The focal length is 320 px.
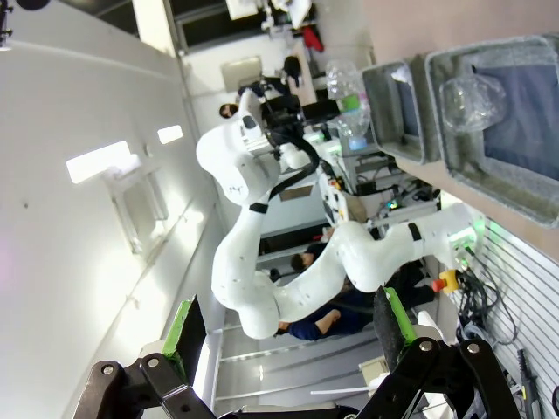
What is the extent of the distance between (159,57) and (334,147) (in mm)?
3785

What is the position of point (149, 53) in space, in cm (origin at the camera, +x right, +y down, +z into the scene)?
(-187.6, -240.3, 396.0)

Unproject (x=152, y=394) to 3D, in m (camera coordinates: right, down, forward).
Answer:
(-0.042, 0.058, 0.089)

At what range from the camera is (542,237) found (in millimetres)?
367

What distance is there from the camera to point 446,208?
2.813 ft

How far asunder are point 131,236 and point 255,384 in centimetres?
233.4

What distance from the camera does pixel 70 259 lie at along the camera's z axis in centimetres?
175.0

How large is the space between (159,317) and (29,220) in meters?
1.512

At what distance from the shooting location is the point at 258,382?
11.642ft

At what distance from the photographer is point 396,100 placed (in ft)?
2.559

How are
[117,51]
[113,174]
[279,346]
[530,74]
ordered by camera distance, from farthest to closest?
[279,346] > [117,51] > [113,174] > [530,74]

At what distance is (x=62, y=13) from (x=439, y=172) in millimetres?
3077

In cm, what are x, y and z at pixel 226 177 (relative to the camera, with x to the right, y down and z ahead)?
(-10.7, -8.5, 65.1)

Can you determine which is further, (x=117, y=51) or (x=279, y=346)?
(x=279, y=346)

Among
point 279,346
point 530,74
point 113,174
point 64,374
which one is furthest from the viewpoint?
point 279,346

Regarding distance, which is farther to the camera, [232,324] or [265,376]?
[232,324]

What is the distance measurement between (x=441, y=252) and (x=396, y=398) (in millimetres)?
869

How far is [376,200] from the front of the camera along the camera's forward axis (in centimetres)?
252.6

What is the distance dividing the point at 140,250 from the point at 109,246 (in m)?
0.387

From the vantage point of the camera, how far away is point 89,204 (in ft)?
6.859

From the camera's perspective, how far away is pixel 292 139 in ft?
1.884

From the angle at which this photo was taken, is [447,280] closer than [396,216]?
Yes

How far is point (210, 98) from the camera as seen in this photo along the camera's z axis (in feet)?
18.529
